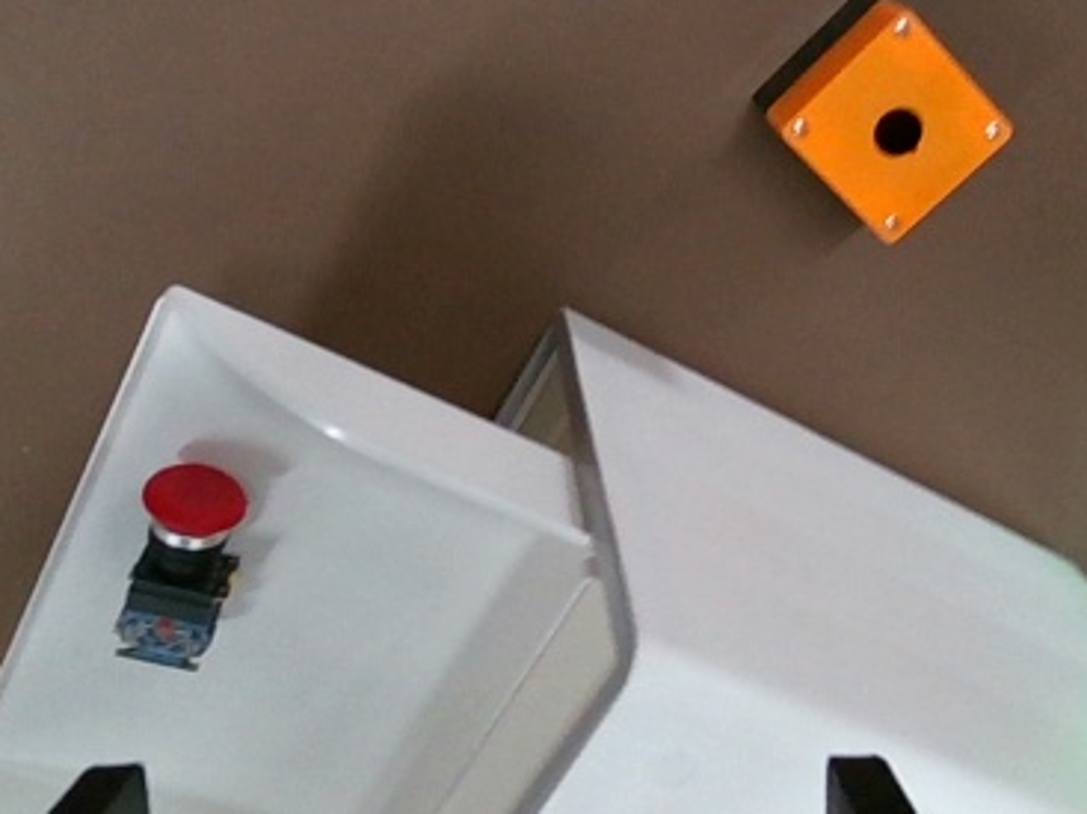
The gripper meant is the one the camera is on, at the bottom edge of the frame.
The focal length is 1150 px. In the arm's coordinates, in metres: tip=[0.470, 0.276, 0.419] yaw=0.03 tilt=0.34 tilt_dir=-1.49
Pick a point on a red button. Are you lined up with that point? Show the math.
Red button: pixel (199, 504)
Going straight down, the gripper lands at: (516, 95)
Error right in the picture: about -0.119 m
Error up in the picture: about -0.109 m
Picture right, in the arm's axes = (cos(yaw), sin(yaw)) = (cos(0.03), sin(0.03)) = (1.000, 0.030)
Picture up, in the arm's axes = (-sin(yaw), cos(yaw)) = (-0.030, 1.000)
Move = error right * picture right + error up * picture up = -0.119 * (1.000, 0.030) + (-0.109) * (-0.030, 1.000) = (-0.116, -0.113) m
Target = tip + move = (0.470, 0.276) + (-0.116, -0.113) = (0.354, 0.163) m
Length of the move = sqrt((-0.116)^2 + (-0.113)^2) = 0.162 m
Lined up (within 0.02 m)? 0.162 >= 0.02, so no
